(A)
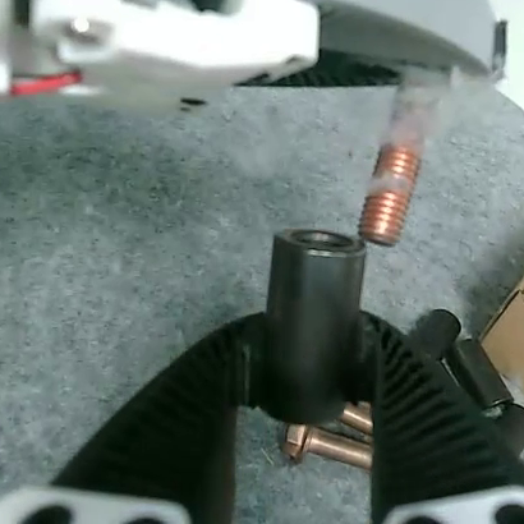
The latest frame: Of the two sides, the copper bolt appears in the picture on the right.
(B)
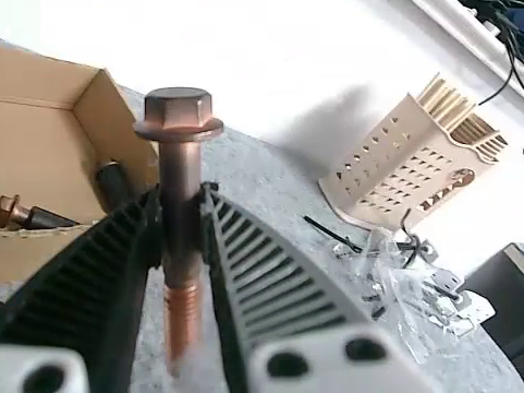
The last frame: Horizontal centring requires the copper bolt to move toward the right.
